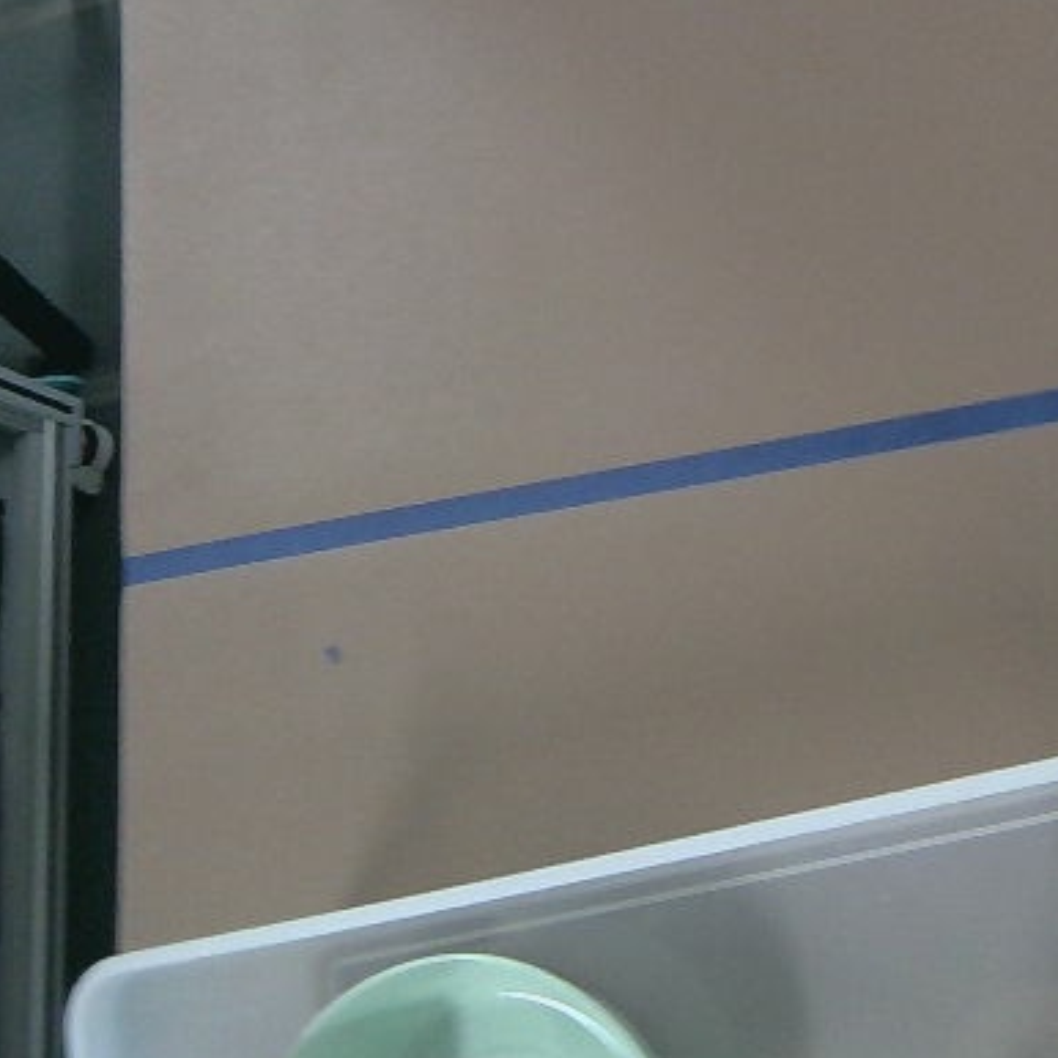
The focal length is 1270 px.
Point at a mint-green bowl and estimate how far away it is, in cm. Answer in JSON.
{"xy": [437, 1020], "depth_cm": 37.1}
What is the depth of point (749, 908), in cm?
37.2
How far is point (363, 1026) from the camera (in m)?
0.37
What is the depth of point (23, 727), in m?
1.22
